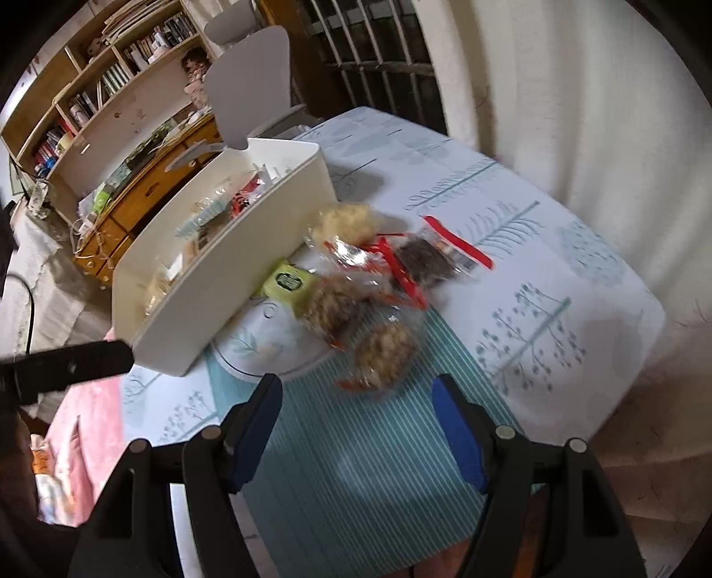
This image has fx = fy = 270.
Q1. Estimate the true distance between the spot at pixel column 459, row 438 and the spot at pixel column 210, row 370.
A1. 10.6in

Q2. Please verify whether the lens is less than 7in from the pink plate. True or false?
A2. I can't answer that: there isn't a pink plate in the photo.

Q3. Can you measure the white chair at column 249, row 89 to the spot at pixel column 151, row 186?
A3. 24.8in

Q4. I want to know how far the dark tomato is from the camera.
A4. I can't find the dark tomato in this picture.

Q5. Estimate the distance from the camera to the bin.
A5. 9.7in

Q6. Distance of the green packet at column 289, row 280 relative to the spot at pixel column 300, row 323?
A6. 1.8in

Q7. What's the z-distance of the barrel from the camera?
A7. I don't see any barrel in this image.

